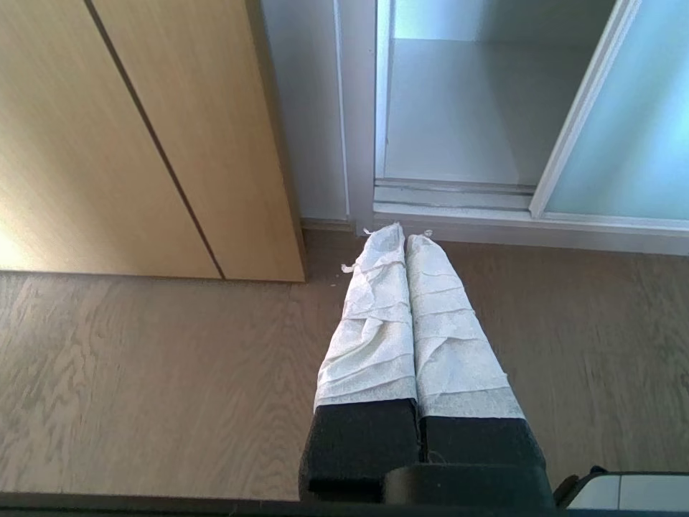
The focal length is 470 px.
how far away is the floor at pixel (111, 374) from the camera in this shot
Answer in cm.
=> approximately 78.0 centimetres
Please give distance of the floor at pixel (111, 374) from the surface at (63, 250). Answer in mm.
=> approximately 229 millimetres
